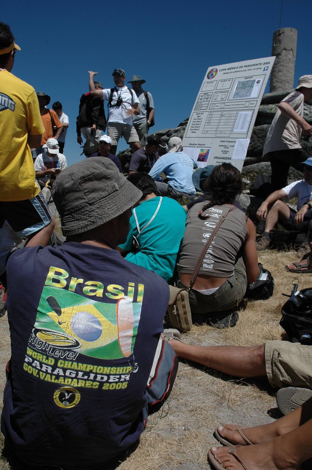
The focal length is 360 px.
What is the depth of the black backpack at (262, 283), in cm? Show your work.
Endpoints: (259, 263), (259, 300)
True size ~ 34.1 cm
Size in pixels = 300 - 263 = 37 px
Depth = focal length * true size / size in pixels = 360 * 34.1 / 37 = 331.8 cm
